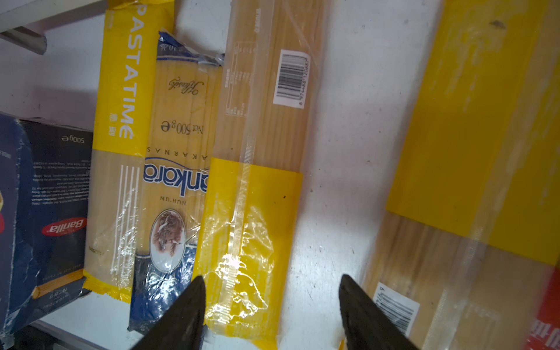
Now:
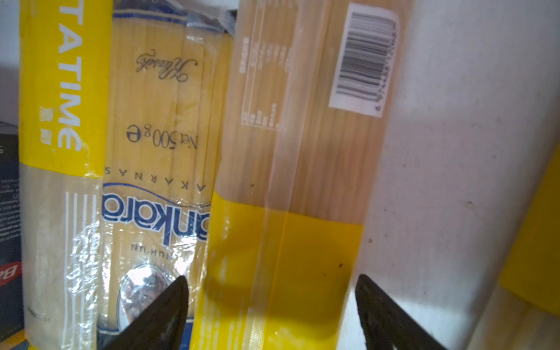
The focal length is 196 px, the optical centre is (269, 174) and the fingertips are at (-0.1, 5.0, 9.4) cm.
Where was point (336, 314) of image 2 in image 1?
[284, 231]
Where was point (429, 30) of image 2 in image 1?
[337, 59]
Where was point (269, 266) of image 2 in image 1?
[242, 198]
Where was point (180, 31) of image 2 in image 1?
[194, 66]
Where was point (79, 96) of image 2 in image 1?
[133, 105]
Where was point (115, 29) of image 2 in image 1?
[157, 66]
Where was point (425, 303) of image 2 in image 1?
[347, 230]
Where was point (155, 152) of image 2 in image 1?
[178, 137]
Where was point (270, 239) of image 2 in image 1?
[242, 181]
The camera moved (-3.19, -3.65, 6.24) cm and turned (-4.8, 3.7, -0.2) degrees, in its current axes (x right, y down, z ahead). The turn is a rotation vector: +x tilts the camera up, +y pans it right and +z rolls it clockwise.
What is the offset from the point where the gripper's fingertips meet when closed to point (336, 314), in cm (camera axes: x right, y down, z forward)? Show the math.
Match in image 1: (284, 231)
Lens distortion: small
Without the rotation = (284, 231) rotated by (4.8, -3.7, 0.2) degrees = (271, 213)
Parallax in y = 213 - 314 = -101 px
Pixels from centre = 213 - 174 = 39 px
Depth = (focal length · move down - pixels from centre · move ahead) / parallax = (196 · (-3.65) - 39 · 6.24) / (-101) = (-715.4 - 243.36) / (-101) = -958.76 / (-101) = 9.5 cm
Right of the camera ≈ 3.3 cm
Down from the camera ≈ 6.4 cm
Offset = (right, down, depth) - fingertips = (3.3, 6.4, 9.5) - (-0.1, 5.0, 9.4) = (3.4, 1.4, 0.1) cm
Would the fingertips close on that exact spot? maybe
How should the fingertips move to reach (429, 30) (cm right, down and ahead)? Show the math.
Match in image 1: (337, 59)
Lens distortion: small
Without the rotation = (337, 59) rotated by (4.8, -3.7, 0.2) degrees = (327, 39)
Parallax in x = 327 - 429 = -102 px
Pixels from centre = 327 - 269 = 58 px
Depth = (focal length · move right - pixels from centre · move ahead) / parallax = (196 · (-3.19) - 58 · 6.24) / (-102) = (-625.24 - 361.92) / (-102) = -987.16 / (-102) = 9.7 cm
Right of the camera ≈ 8.0 cm
Down from the camera ≈ -6.7 cm
Offset = (right, down, depth) - fingertips = (8.0, -6.7, 9.7) - (-0.1, 5.0, 9.4) = (8.1, -11.7, 0.3) cm
Would the fingertips close on that exact spot? no
